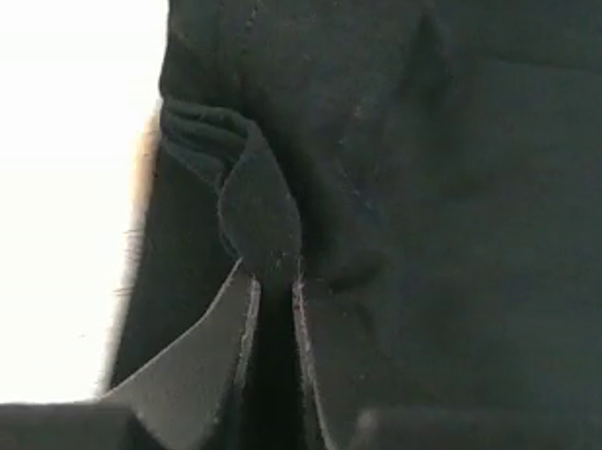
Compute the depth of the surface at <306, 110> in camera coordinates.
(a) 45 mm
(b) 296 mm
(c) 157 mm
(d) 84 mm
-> (c)
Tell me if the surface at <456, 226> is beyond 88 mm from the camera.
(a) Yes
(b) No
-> (a)
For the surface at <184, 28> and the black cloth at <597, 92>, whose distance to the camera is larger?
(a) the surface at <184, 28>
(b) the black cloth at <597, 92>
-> (b)
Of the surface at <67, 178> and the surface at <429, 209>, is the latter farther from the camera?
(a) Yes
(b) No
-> (b)
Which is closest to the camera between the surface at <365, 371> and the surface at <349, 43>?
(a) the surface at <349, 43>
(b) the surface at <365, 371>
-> (b)
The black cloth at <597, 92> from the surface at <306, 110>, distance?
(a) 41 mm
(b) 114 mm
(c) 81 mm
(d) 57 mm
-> (c)
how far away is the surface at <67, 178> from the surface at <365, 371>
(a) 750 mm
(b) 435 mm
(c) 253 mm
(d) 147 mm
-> (d)
